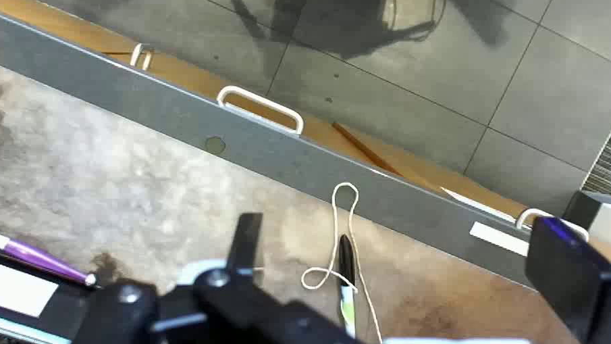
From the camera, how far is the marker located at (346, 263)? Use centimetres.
50.3
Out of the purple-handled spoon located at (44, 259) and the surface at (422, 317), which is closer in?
purple-handled spoon located at (44, 259)
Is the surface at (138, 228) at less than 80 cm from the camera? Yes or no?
Yes.
